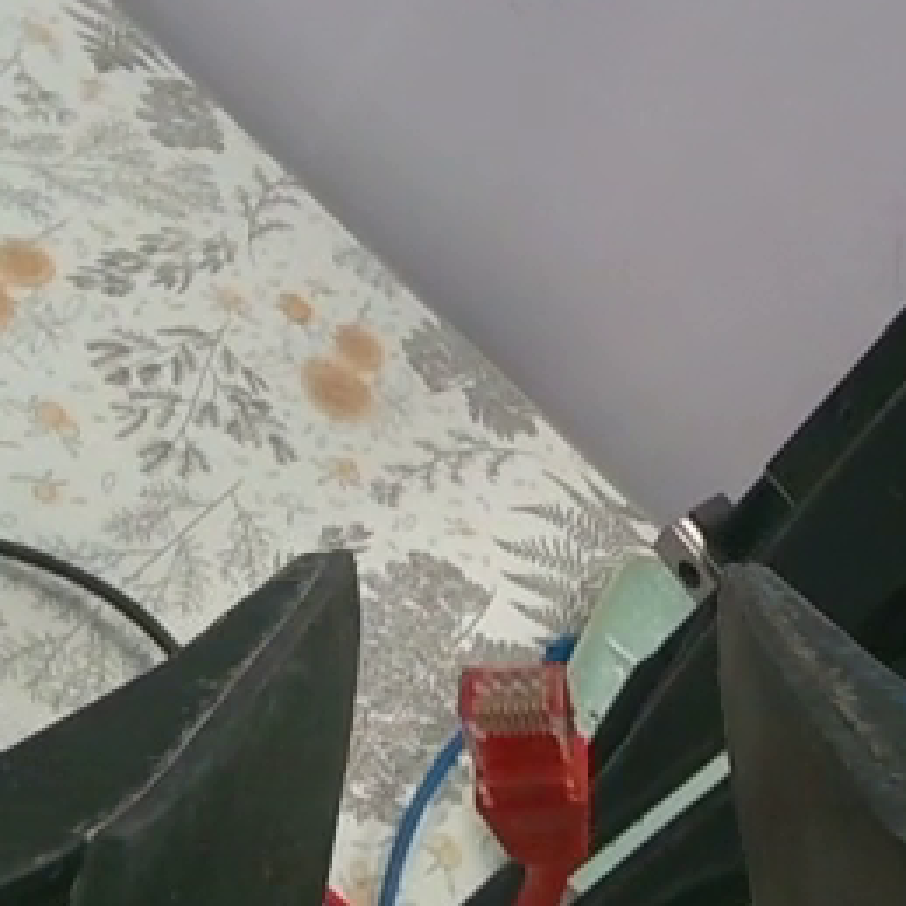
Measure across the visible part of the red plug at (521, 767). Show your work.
Real span ≈ 1.3 cm
Endpoints: (477, 767), (585, 767)
Span in pixels = 585 - 477 = 108 px
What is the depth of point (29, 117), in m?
0.689
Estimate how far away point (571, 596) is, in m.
0.699
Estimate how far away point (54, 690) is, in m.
0.493
